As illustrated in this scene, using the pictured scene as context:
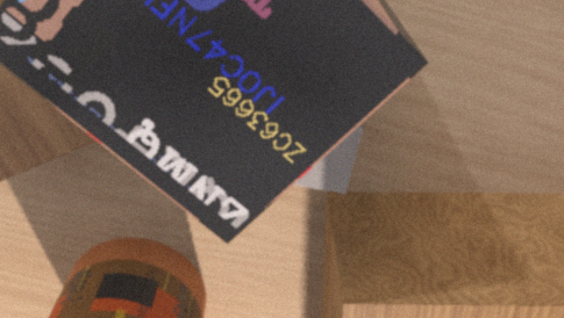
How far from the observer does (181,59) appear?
13.0 centimetres

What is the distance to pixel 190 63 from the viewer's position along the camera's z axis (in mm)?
130

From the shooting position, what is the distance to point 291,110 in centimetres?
13.4

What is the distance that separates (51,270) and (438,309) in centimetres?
15.3

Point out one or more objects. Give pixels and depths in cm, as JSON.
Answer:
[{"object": "box", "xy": [204, 45], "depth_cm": 12.8}]

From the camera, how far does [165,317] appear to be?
21.1 centimetres

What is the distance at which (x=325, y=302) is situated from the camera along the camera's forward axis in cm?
24.1

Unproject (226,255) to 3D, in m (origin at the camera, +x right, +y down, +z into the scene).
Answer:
(-0.022, 0.038, 0.246)

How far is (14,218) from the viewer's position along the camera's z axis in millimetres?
239

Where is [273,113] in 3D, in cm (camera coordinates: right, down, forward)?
(-0.2, -1.0, 13.5)

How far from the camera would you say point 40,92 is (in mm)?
132

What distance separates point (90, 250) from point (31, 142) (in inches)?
2.53

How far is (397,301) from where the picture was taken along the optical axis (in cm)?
17.7
